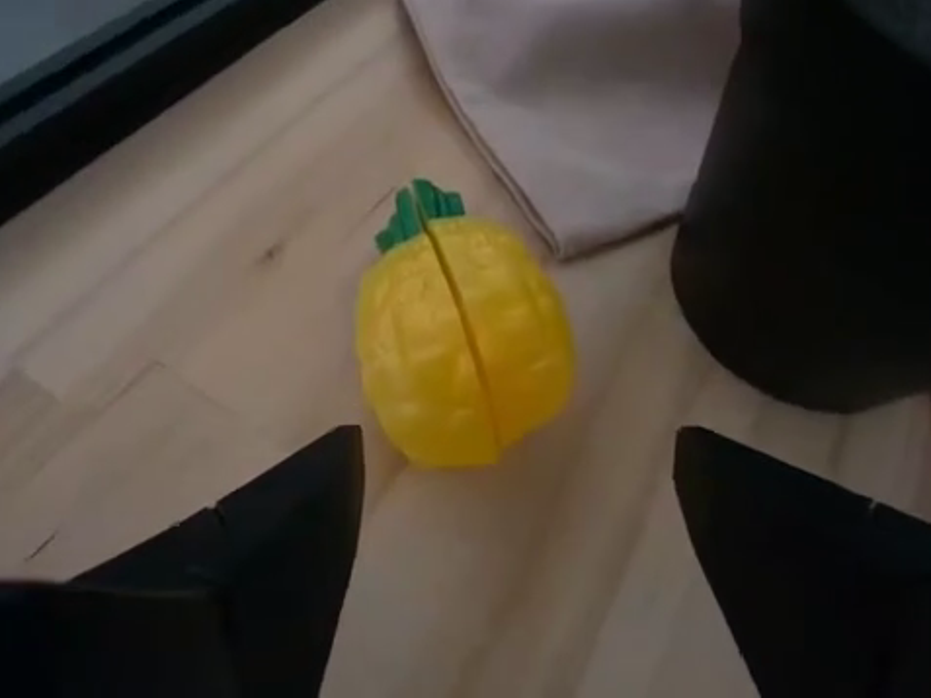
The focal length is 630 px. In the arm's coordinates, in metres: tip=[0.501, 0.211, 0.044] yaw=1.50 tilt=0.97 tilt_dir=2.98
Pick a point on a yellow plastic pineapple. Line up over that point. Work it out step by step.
Yellow plastic pineapple: at (465, 346)
Spot straight below the gripper: (485, 541)
Offset right in the picture ≈ -0.011 m
Offset up in the picture ≈ 0.023 m
Picture right, in the arm's axes = (cos(yaw), sin(yaw)) = (cos(1.50), sin(1.50)) = (0.071, 0.997)
Picture up, in the arm's axes = (-sin(yaw), cos(yaw)) = (-0.997, 0.071)
Move = offset right × picture right + offset up × picture up = -0.011 × (0.071, 0.997) + 0.023 × (-0.997, 0.071) = (-0.024, -0.009) m
Goal = tip + move = (0.501, 0.211) + (-0.024, -0.009) = (0.477, 0.202) m
Length of the move = √((-0.024)² + (-0.009)²) = 0.026 m
Lined up before the move (within 0.02 m)? 0.026 ≥ 0.02, so no
